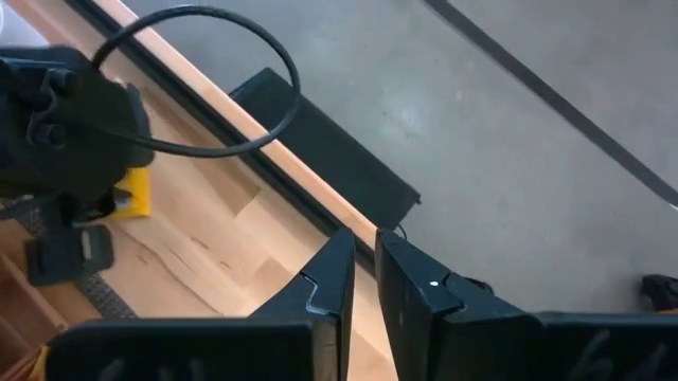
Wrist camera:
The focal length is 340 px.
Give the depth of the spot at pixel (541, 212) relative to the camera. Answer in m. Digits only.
1.35
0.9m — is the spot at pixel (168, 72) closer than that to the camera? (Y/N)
Y
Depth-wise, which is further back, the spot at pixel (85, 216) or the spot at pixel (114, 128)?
spot at pixel (85, 216)
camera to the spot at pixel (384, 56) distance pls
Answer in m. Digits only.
1.40
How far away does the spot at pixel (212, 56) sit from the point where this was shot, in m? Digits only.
1.30
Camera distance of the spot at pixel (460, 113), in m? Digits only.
1.39
